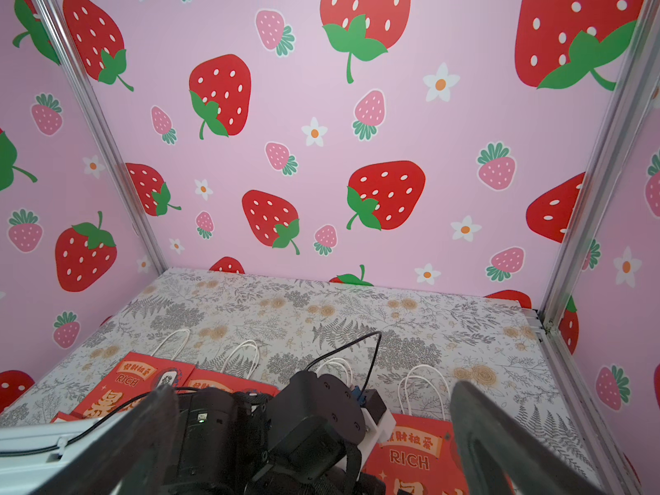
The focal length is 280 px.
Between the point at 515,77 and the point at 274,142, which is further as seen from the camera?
the point at 274,142

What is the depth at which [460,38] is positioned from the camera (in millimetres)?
509

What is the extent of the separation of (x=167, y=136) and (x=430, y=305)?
839mm

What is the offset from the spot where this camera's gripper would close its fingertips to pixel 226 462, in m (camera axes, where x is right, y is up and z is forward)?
(-0.070, -0.098, 0.105)

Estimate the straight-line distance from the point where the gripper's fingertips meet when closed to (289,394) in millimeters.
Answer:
166

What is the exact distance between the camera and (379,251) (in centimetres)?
76.5

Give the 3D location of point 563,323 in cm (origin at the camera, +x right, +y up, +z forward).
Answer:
(53.4, -16.2, 67.7)

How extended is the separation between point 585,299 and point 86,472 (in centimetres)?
78.9

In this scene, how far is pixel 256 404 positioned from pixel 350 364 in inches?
15.67

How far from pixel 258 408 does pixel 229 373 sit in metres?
0.431

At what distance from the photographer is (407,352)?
631 mm

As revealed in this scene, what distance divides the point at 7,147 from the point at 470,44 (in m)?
1.008

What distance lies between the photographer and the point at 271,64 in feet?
1.977

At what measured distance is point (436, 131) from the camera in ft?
1.945

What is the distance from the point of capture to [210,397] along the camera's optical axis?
22.4cm

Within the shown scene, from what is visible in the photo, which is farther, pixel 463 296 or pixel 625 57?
pixel 463 296

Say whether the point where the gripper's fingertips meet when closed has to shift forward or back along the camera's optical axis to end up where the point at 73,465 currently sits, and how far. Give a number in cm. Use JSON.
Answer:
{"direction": "back", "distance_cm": 3.3}

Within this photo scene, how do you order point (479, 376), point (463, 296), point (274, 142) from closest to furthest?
1. point (479, 376)
2. point (274, 142)
3. point (463, 296)

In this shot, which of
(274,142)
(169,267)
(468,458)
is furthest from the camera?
(169,267)

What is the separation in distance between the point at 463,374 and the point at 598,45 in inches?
22.71

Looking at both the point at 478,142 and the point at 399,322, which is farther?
the point at 399,322

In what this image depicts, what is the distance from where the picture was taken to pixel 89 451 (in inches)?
2.63

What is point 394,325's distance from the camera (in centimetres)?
69.4

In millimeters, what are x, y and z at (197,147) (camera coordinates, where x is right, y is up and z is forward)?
(-373, 261, 749)

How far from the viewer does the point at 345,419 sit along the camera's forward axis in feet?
0.768

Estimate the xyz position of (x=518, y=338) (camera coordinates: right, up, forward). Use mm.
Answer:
(412, -185, 642)

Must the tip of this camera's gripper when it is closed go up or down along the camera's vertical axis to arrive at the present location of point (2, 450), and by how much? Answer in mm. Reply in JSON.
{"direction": "down", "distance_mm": 79}
